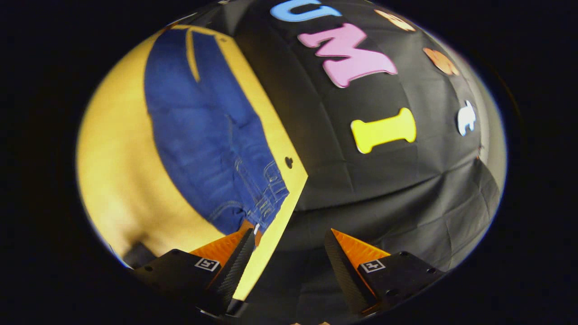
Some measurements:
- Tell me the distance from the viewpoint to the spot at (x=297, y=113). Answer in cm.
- about 55.4 centimeters
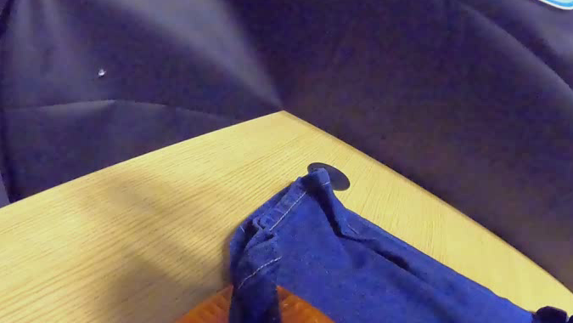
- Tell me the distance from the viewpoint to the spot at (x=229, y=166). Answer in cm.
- about 28.2 centimeters
